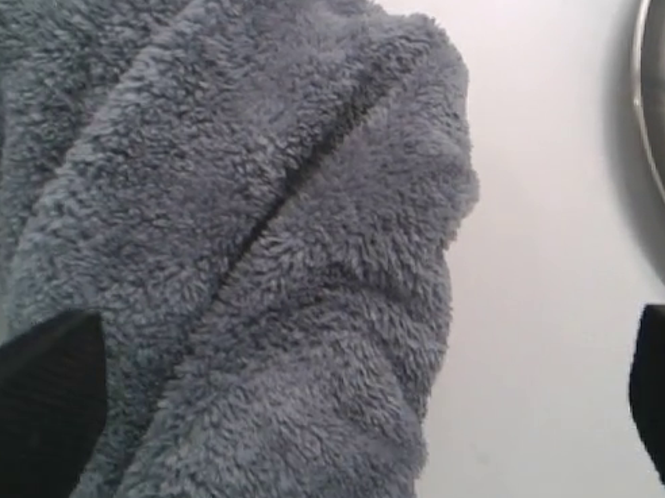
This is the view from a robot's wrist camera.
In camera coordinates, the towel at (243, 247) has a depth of 167 millimetres.
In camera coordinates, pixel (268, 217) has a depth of 169 millimetres.
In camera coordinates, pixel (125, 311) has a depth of 159 millimetres.
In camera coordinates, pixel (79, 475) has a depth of 117 millimetres.
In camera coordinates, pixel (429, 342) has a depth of 181 millimetres.
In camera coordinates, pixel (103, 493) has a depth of 162 millimetres.
